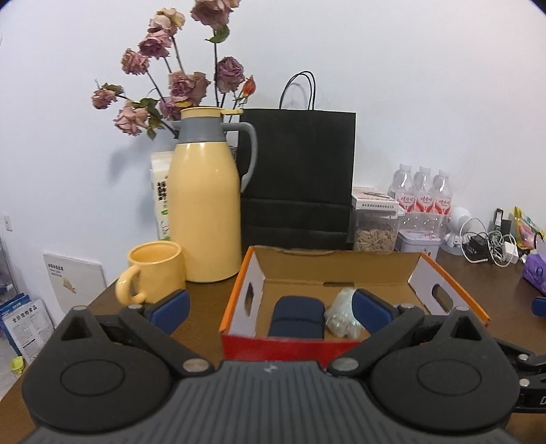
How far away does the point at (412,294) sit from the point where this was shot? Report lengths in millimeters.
Depth: 412 millimeters.
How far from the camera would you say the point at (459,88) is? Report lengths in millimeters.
That's 509 millimeters.
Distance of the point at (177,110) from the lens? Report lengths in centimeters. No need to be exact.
Somewhere near 42 centimeters.
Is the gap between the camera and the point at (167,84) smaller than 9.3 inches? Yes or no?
No.
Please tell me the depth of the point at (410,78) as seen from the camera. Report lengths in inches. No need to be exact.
It's roughly 21 inches from the lens.
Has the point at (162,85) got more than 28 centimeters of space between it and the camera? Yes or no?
Yes.
